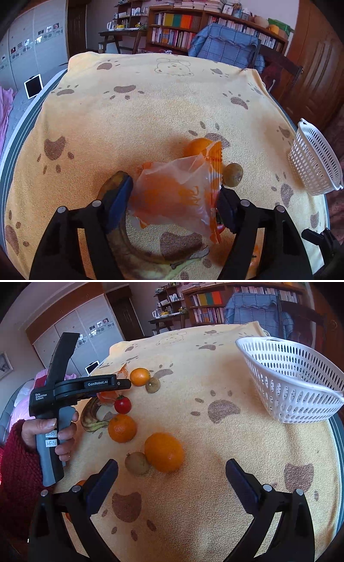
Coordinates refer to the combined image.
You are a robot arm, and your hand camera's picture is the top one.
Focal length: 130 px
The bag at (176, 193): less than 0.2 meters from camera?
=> yes
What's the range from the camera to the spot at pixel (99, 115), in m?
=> The spot at pixel (99, 115) sits about 0.176 meters away.
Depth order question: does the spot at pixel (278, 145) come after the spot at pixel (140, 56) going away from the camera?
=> no
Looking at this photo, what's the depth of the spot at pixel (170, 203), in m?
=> 0.084 meters from the camera.
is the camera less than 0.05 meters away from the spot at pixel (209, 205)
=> no
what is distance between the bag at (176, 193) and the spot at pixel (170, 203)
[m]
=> It comes to 0.008 meters.
